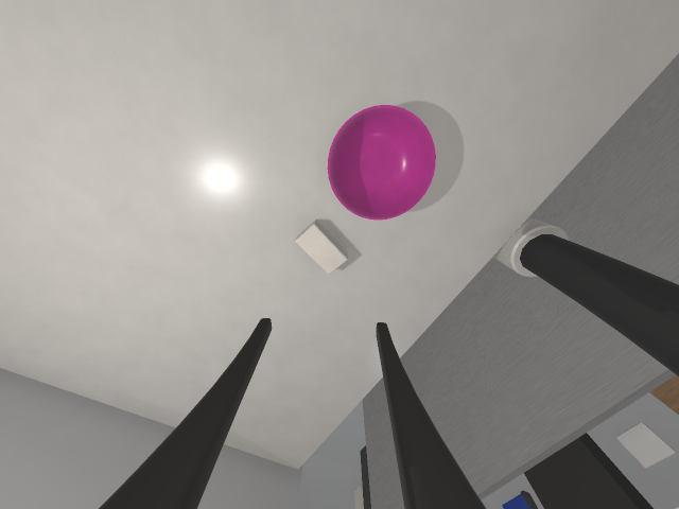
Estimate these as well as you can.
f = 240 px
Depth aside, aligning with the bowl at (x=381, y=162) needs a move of 0.06 m to the right and 0.08 m up.
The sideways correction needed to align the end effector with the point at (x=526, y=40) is 0.24 m to the right.
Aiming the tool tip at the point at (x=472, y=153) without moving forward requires 0.20 m to the right and 0.10 m up.
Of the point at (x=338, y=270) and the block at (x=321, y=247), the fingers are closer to the block at (x=321, y=247).
